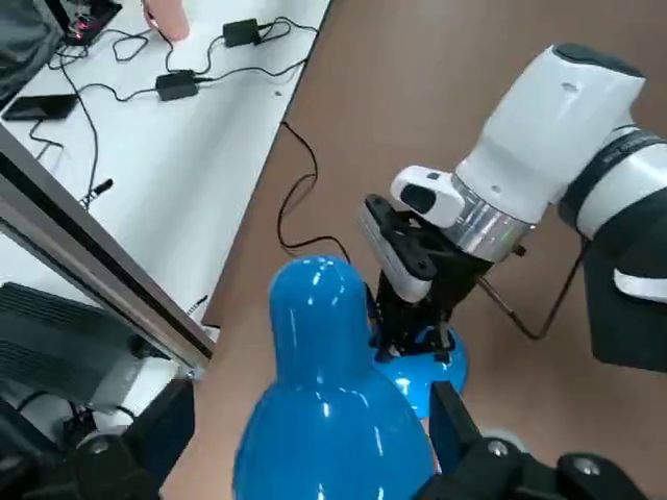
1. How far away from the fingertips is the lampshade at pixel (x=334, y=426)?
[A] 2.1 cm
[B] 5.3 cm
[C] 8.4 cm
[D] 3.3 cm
[D] 3.3 cm
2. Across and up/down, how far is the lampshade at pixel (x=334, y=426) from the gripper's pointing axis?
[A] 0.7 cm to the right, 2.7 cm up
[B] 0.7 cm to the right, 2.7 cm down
[B] 0.7 cm to the right, 2.7 cm down
